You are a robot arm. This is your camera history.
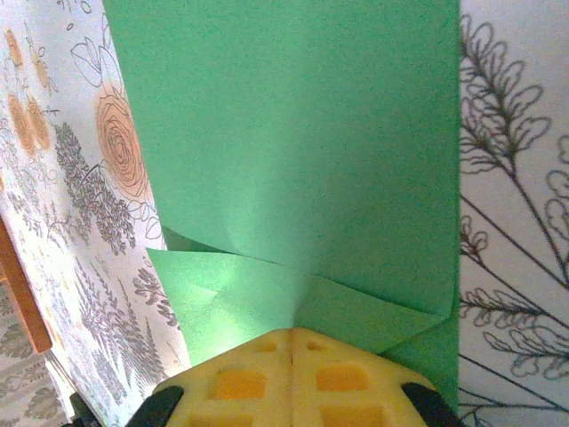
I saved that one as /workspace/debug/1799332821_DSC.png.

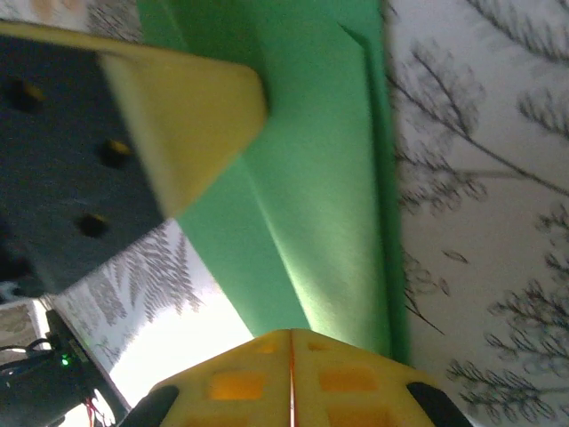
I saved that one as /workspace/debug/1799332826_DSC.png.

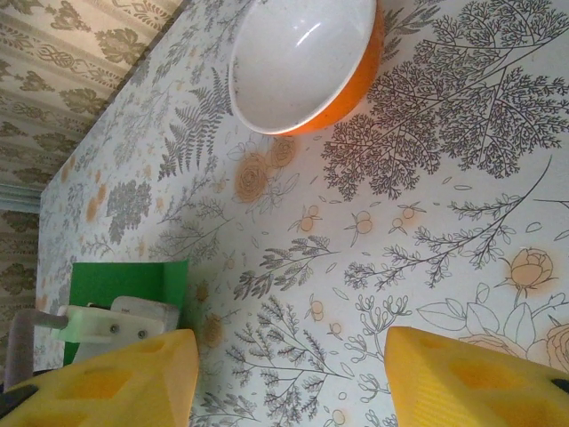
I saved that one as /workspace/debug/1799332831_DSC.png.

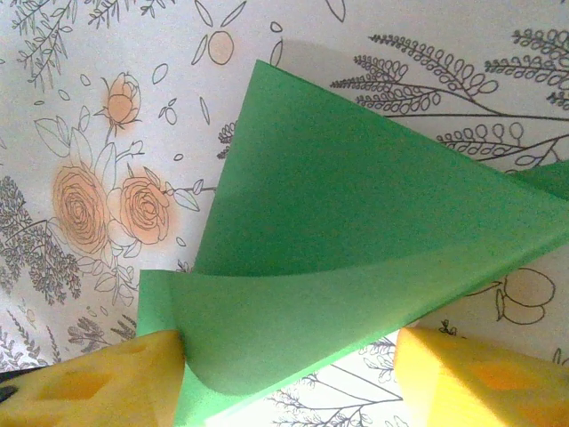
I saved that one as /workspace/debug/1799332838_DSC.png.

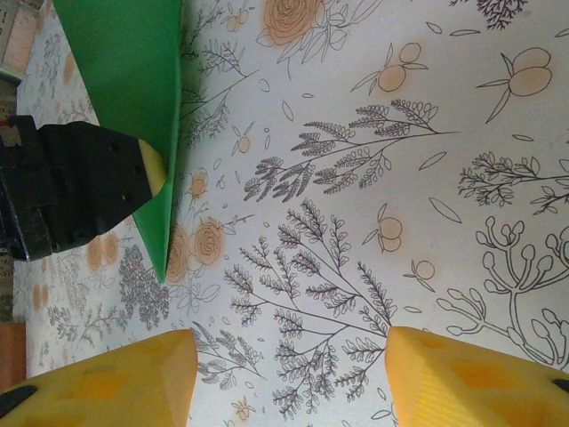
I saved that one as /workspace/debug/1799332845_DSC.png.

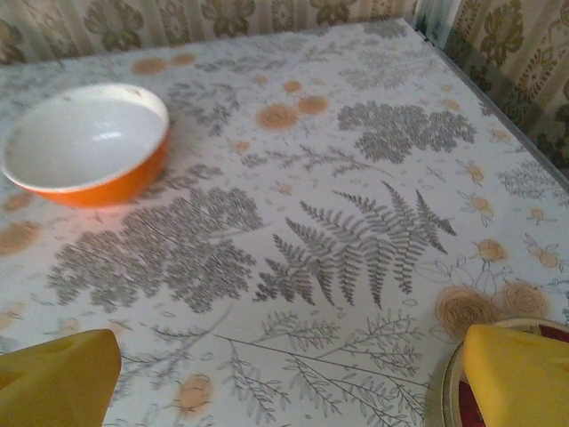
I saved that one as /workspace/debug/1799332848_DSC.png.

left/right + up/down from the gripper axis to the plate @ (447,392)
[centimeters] right by 7.8; down by 7.9
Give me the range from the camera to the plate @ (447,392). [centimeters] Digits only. 16.8
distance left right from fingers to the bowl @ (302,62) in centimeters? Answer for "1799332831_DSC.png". right by 1.2
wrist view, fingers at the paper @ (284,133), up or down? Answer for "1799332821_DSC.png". up
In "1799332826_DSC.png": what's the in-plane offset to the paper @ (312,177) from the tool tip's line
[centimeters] right by 0.6; up by 4.2
